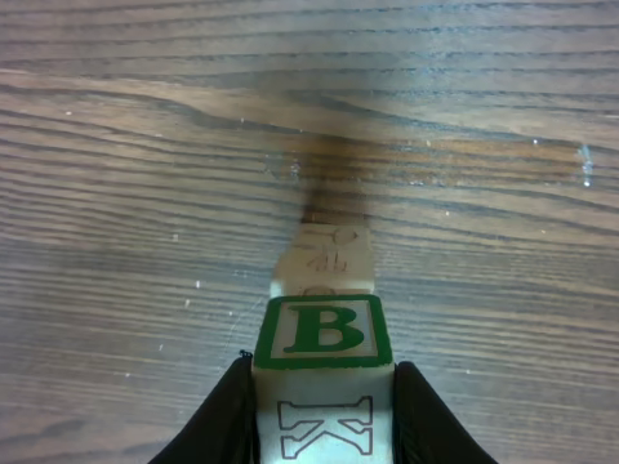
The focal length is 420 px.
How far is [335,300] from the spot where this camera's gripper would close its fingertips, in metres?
0.020

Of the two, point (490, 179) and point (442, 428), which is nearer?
point (442, 428)

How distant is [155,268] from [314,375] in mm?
128

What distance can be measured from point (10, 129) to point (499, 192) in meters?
0.203

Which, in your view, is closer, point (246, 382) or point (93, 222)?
point (246, 382)

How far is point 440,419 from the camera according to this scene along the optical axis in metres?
0.066

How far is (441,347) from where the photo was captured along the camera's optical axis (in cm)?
18.7

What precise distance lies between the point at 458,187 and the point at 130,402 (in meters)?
0.187

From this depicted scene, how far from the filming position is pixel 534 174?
0.162m

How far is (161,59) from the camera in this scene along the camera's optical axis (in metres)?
0.166

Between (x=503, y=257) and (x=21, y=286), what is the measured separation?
0.712 feet

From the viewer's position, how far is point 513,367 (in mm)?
186

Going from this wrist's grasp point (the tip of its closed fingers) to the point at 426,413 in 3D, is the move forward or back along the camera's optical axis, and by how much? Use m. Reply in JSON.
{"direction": "back", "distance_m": 0.026}

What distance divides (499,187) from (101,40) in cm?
16.8

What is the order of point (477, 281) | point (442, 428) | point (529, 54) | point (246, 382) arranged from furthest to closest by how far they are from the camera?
point (477, 281) → point (529, 54) → point (246, 382) → point (442, 428)

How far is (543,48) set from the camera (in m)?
0.149

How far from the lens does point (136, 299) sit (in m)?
0.196

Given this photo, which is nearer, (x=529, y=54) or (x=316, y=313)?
(x=316, y=313)

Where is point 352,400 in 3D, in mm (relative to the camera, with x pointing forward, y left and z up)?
(84, -9, -34)

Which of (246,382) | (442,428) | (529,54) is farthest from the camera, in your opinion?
(529,54)

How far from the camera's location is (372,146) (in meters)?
0.166

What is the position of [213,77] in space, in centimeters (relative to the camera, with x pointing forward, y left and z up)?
(16.6, 3.7, 6.0)

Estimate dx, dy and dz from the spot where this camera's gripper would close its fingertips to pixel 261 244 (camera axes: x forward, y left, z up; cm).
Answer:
(8.8, 2.7, 2.9)

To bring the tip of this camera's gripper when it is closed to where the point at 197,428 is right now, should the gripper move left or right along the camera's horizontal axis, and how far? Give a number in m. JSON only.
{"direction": "left", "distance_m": 0.024}

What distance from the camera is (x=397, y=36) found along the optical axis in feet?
0.505

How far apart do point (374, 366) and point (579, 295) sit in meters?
0.138

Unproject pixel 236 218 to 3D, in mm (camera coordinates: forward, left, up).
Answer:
(181, 30, 6)
